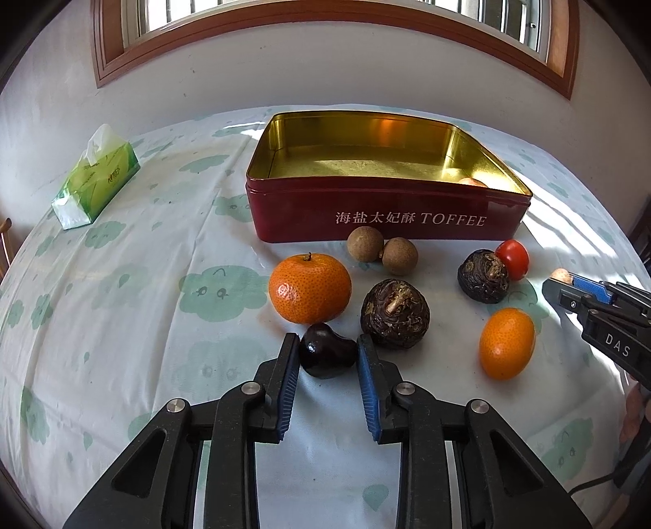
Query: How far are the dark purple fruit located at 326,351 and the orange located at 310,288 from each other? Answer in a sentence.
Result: I'd say 3.0 cm.
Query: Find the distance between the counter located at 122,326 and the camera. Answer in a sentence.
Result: It's about 12.9 cm away.
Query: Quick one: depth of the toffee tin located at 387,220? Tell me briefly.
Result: 16.7 cm or so.
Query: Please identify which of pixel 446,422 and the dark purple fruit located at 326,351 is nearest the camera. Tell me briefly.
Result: Pixel 446,422.
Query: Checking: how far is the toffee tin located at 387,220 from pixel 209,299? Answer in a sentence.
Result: My estimate is 12.9 cm.
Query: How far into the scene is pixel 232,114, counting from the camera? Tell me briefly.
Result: Maybe 41.1 cm.
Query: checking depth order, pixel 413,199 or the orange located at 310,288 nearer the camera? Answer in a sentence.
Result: The orange located at 310,288 is nearer the lens.
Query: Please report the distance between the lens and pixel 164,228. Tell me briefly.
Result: 19.1 cm or so.
